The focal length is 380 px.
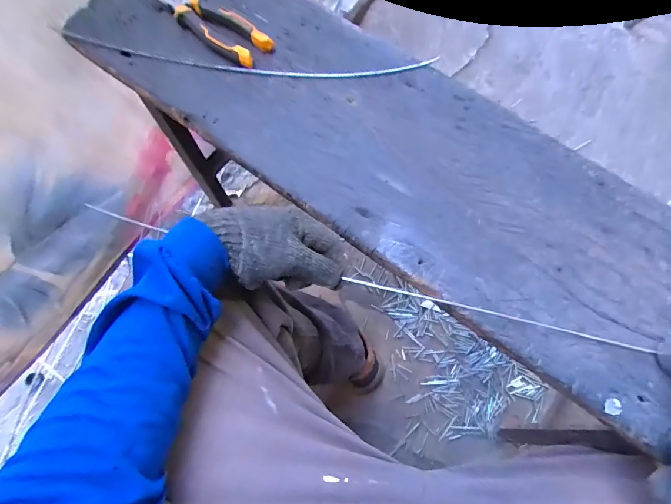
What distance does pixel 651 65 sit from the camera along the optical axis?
34.61 inches

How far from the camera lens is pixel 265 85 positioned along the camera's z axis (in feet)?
1.614

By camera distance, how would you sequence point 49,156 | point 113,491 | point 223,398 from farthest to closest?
point 49,156 > point 223,398 > point 113,491

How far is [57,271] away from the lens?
26.25 inches

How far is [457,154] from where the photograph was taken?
0.440 m

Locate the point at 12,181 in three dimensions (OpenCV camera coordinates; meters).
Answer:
(-0.416, -0.092, 0.549)

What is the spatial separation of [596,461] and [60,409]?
48.7 cm

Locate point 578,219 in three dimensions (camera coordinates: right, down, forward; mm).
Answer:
(277, -37, 403)

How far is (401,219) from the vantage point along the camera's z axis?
424 millimetres

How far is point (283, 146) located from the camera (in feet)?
1.487

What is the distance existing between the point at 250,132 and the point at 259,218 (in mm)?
170

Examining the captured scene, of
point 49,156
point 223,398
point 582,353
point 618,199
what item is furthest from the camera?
point 49,156

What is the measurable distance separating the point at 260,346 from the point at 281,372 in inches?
1.29

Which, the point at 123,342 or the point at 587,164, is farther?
the point at 587,164

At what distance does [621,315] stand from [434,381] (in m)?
0.436

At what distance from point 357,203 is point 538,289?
21.9 centimetres

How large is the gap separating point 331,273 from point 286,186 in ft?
0.436

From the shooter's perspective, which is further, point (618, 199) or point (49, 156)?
point (49, 156)

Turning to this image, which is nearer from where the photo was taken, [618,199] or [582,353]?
[582,353]

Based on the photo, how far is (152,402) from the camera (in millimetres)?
281

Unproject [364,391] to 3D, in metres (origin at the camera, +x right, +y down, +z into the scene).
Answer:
(0.062, 0.275, 0.747)

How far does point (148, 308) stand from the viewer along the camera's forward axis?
295 mm

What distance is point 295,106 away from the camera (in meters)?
0.474
